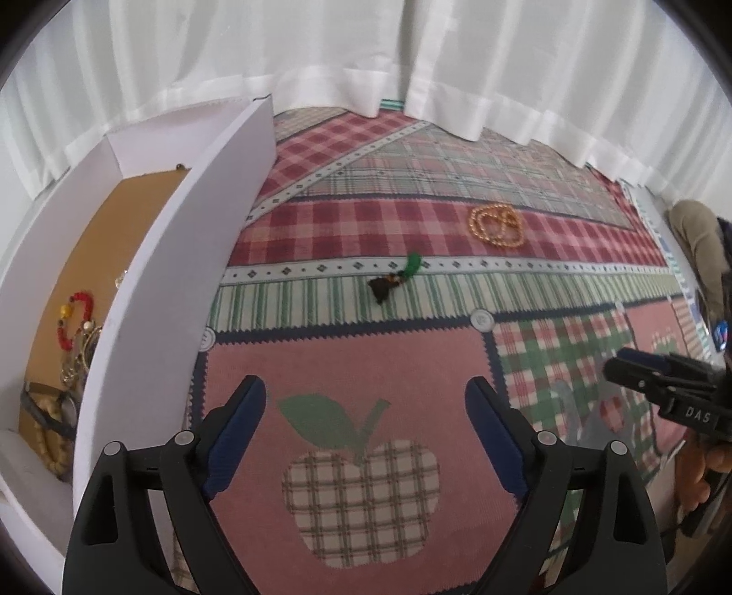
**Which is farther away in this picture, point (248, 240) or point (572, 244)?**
point (572, 244)

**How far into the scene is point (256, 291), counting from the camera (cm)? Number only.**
23.9

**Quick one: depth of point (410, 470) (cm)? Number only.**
17.6

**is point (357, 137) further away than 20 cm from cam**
yes

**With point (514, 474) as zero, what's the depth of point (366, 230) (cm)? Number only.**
22.4

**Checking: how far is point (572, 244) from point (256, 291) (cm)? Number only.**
40.7

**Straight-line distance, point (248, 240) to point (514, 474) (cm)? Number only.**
28.4

